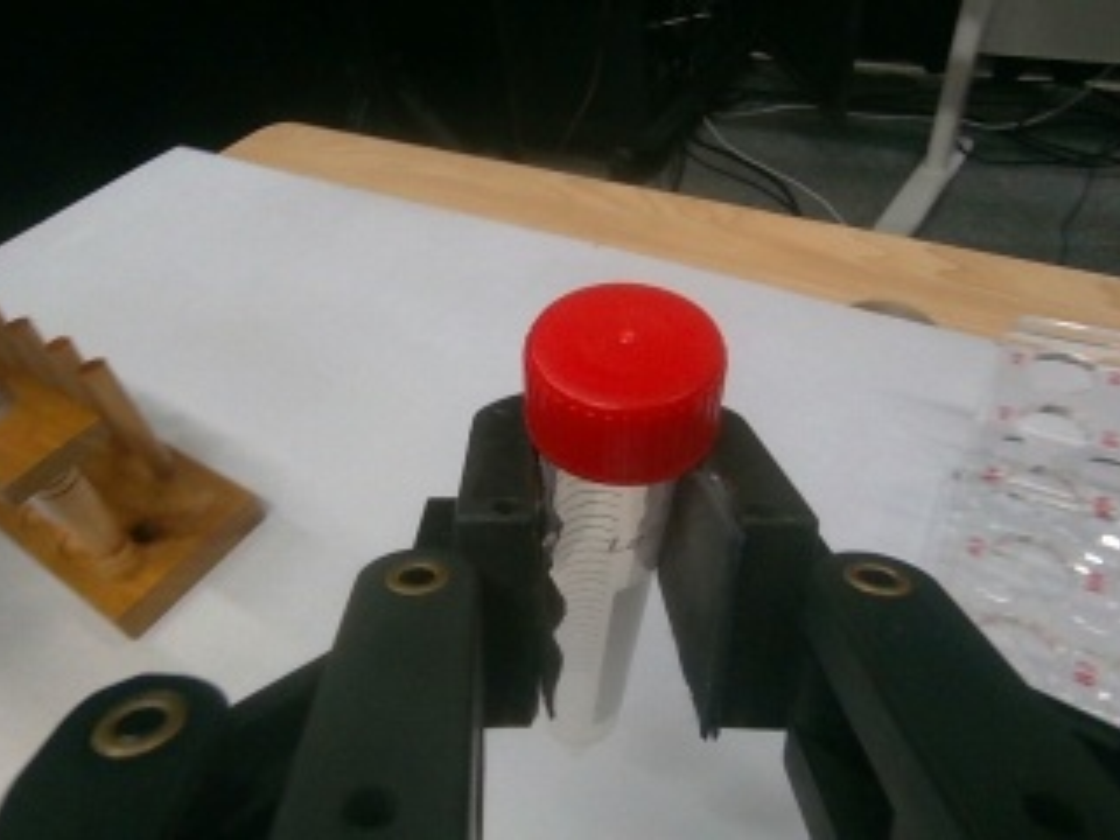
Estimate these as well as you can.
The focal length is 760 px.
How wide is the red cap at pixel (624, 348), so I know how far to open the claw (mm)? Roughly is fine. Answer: 17 mm
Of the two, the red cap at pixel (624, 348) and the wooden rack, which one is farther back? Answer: the wooden rack
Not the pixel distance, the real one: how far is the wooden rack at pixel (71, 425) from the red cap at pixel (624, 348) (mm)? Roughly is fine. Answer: 226 mm
